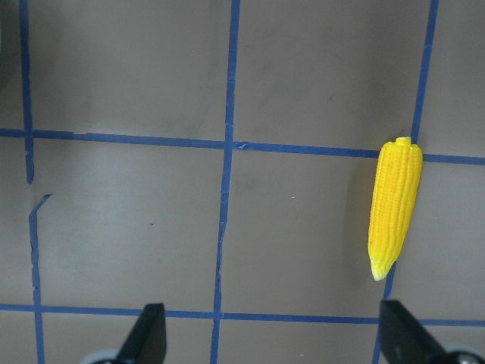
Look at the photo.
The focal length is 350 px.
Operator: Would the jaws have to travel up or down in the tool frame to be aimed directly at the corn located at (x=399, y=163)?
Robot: up
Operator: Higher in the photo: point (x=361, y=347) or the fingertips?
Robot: the fingertips
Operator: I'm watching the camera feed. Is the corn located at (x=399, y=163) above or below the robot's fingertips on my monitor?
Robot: above
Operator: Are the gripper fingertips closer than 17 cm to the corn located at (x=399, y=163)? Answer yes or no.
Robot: no
